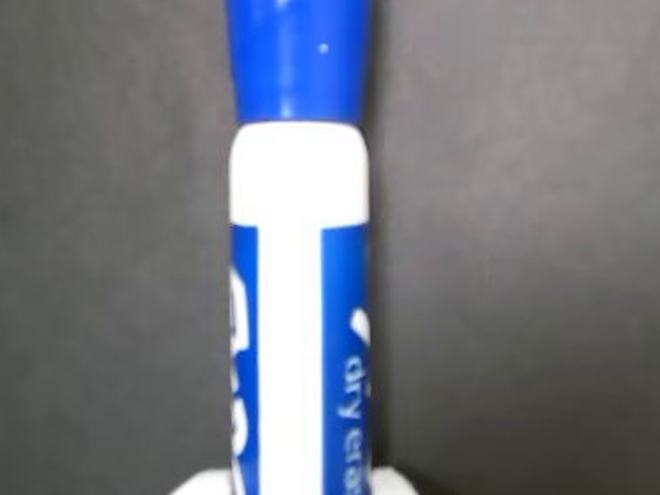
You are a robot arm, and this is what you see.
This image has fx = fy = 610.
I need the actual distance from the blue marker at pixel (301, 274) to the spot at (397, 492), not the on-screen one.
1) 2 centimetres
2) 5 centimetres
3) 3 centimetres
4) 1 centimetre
3) 3 centimetres
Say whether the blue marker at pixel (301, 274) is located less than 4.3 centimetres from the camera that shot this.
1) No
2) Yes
1) No
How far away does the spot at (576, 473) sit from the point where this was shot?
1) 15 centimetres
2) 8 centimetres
2) 8 centimetres
